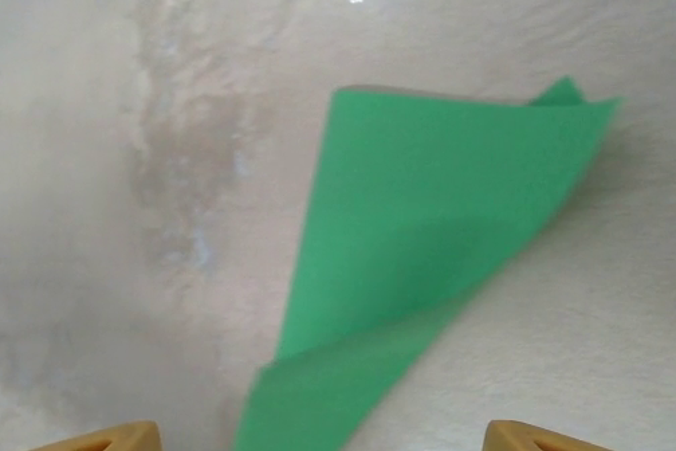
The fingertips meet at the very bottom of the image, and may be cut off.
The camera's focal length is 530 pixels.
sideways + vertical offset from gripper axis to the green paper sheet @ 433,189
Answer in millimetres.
right by 32 and up by 21
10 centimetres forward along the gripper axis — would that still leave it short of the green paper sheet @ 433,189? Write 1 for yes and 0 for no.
0
